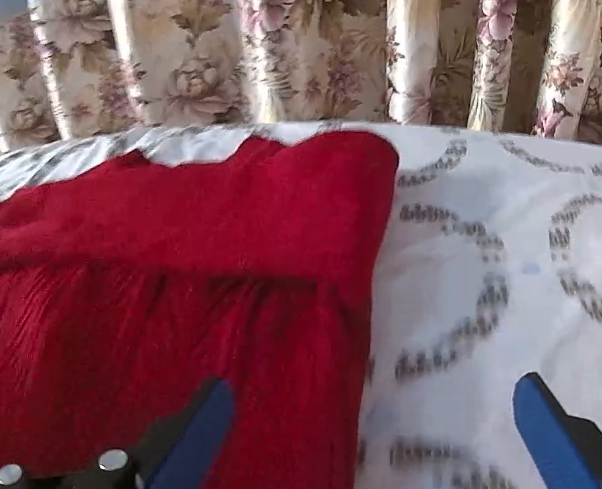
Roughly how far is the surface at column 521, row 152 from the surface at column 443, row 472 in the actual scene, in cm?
34 cm

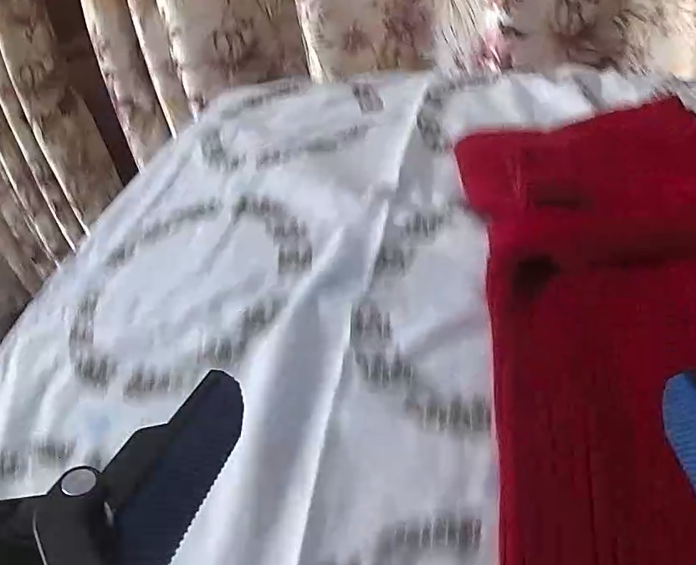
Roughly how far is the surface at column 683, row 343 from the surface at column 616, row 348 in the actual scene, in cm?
3 cm

